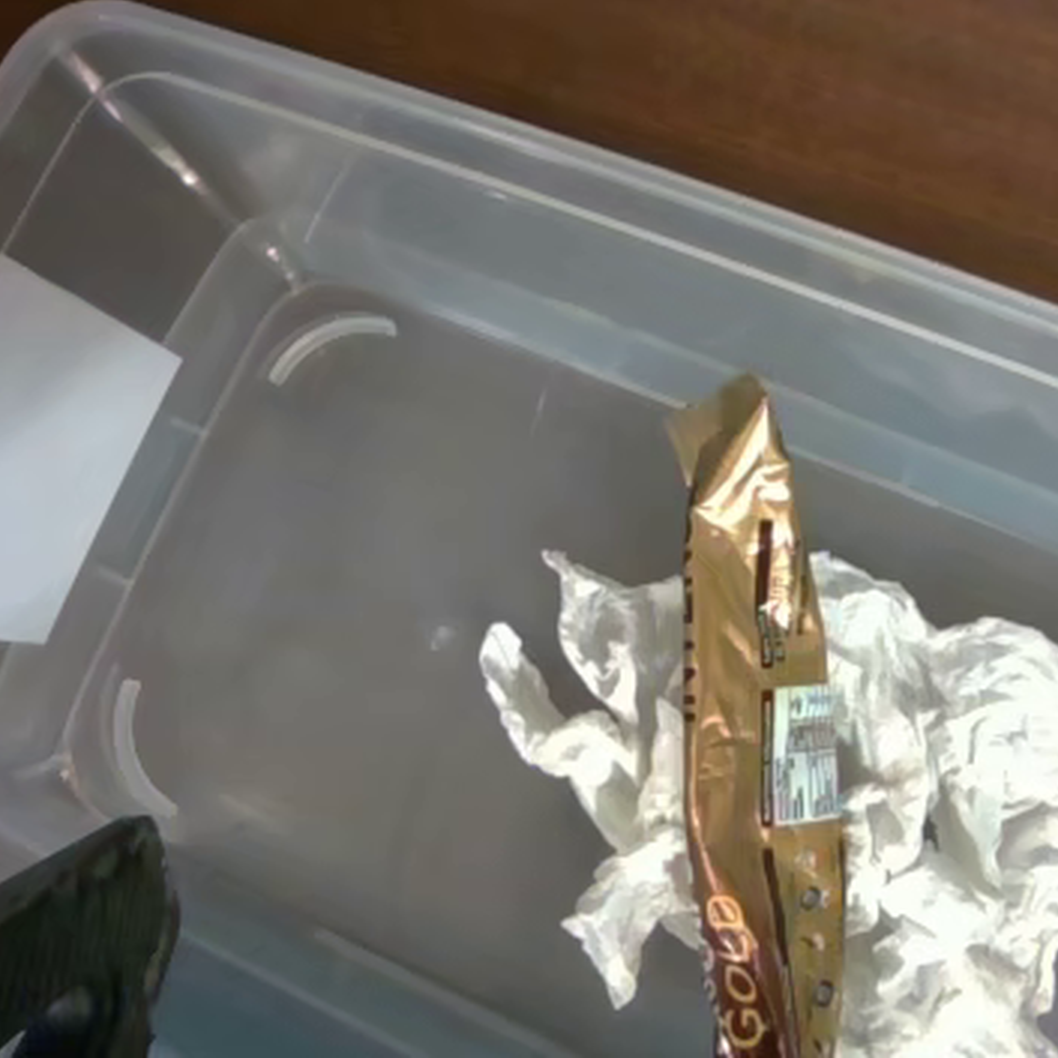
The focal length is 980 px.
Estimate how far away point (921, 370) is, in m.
0.20
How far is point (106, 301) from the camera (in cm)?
23.0
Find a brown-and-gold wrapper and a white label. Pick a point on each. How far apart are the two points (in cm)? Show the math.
Brown-and-gold wrapper: pixel (759, 732), depth ~ 21.0 cm
White label: pixel (807, 798), depth ~ 21.4 cm
Difference in the image plane ~ 1.9 cm
Depth difference = 21.4 - 21.0 = 0.4 cm
Total distance = sqrt(difference in the image plane**2 + depth difference**2) = sqrt(1.9**2 + 0.4**2) = 1.9 cm
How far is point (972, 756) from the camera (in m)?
0.23
